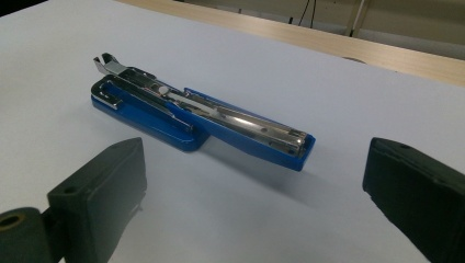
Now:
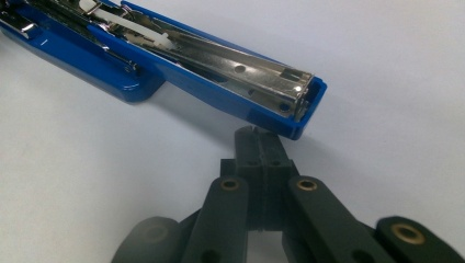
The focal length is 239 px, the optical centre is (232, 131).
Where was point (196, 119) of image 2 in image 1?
[232, 162]
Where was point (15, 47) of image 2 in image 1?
[102, 115]
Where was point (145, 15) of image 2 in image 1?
[201, 97]
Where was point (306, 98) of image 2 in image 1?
[304, 146]
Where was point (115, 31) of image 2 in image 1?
[182, 106]
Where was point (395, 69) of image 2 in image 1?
[363, 127]
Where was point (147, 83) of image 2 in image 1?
[198, 138]
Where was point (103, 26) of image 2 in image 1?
[175, 103]
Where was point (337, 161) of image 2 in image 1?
[327, 188]
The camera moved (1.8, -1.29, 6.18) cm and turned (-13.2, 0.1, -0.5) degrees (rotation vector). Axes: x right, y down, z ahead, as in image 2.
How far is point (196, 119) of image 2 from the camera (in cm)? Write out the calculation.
In image 1: (232, 162)
Lens distortion: small
Corrected for the turn = (232, 162) rotated by (13.2, -0.1, 0.5) degrees = (232, 107)
Parallax in x = 232 - 196 = 36 px
Pixels from centre = 232 - 232 = 0 px
Depth = (focal length * move right - pixels from centre * move ahead) / parallax = (239 * 1.8 - 0 * 6.18) / 36 = (430.2 - 0) / 36 = 430.2 / 36 = 11.9 cm
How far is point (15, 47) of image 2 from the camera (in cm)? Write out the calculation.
In image 1: (102, 115)
Lens distortion: small
Corrected for the turn = (102, 115) rotated by (13.2, -0.1, 0.5) degrees = (96, 57)
Parallax in x = 96 - 15 = 81 px
Pixels from centre = 96 - 232 = -136 px
Depth = (focal length * move right - pixels from centre * move ahead) / parallax = (239 * 1.8 - (-136) * 6.18) / 81 = (430.2 - (-840.48)) / 81 = 1270.68 / 81 = 15.7 cm
